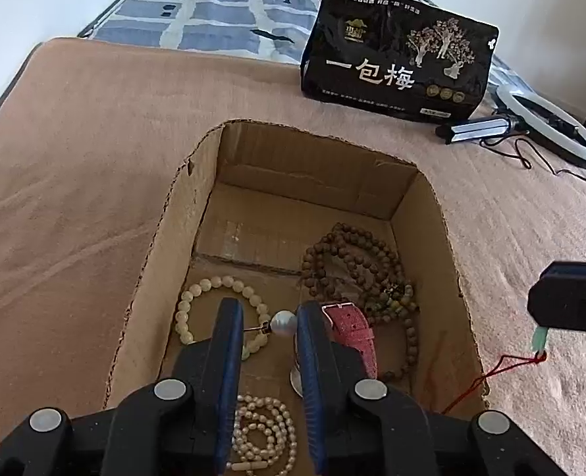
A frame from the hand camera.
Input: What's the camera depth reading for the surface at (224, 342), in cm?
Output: 10.0 cm
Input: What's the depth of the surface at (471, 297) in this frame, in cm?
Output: 31.2 cm
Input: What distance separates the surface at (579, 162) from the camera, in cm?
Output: 56.5 cm
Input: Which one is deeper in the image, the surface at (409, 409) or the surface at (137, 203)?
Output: the surface at (137, 203)
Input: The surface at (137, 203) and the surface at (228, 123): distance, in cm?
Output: 9.4 cm
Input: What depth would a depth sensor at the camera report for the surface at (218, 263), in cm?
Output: 27.2 cm
